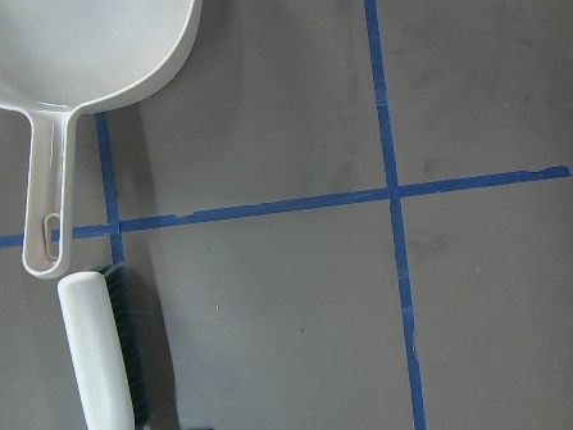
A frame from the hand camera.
With the gripper camera view in mind, would the handle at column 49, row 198 be wider than 7 centimeters? Write 1 for yes and 0 for no.
0
What vertical direction in the picture is the handle from the dustpan, up or down?
down
Which way sideways should the handle move so that it sits halfway across the photo horizontally?
right
Tell me which way the dustpan should move sideways to be centred in the frame.
right
